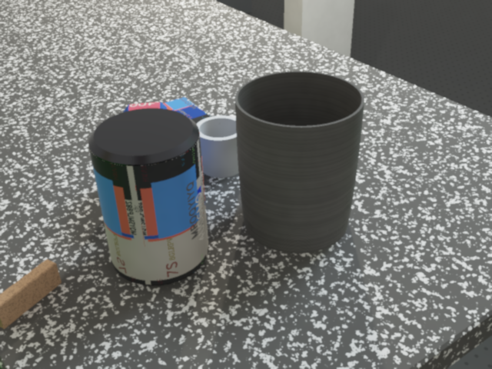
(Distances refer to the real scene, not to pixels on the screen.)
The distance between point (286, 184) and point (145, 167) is 10.3 cm.
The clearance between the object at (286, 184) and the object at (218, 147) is 3.8 cm.
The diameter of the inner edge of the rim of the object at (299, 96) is 8.9 cm.
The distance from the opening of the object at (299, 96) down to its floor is 10.9 cm.
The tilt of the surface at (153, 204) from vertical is 0°.
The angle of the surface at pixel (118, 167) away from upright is 1°.
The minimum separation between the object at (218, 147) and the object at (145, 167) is 7.5 cm.
